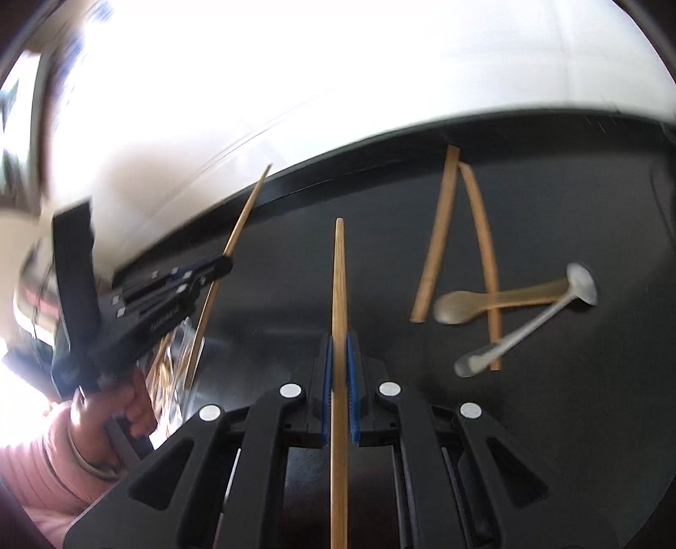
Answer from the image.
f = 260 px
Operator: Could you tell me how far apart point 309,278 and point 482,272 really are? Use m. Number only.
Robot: 0.191
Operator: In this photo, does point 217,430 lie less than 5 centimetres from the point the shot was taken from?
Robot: no
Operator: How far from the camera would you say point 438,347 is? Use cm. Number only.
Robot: 20.5
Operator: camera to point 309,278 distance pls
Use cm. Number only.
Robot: 30.7
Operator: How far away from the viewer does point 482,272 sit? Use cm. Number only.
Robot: 21.3
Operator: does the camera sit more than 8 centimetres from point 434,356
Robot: yes
